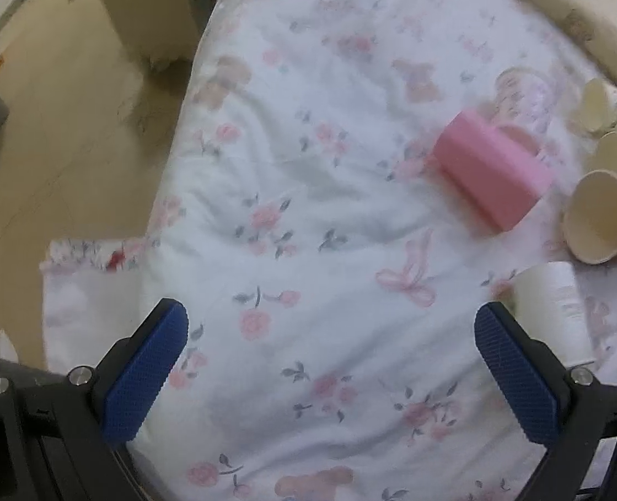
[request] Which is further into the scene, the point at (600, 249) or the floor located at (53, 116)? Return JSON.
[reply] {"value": "floor located at (53, 116)"}
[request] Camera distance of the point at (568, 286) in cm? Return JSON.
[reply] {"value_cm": 19.3}
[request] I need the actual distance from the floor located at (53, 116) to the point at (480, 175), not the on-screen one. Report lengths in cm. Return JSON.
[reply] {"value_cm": 126.4}
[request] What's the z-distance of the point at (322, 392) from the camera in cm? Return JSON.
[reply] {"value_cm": 21.3}
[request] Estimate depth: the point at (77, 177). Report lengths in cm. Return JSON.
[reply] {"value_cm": 80.3}
